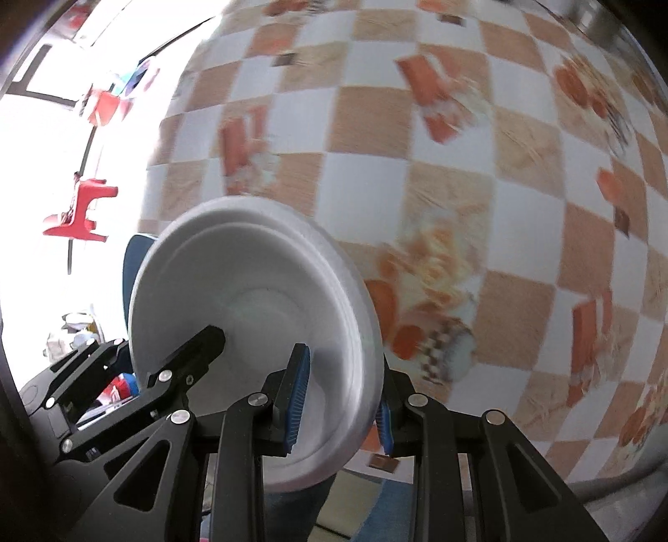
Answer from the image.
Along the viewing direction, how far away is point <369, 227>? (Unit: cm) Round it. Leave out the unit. 20
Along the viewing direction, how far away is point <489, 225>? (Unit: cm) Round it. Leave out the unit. 17
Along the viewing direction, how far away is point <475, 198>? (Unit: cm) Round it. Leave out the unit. 17
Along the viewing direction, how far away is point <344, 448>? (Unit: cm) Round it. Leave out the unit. 9
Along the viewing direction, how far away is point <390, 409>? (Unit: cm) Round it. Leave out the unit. 8
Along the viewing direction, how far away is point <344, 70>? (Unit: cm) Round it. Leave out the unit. 19
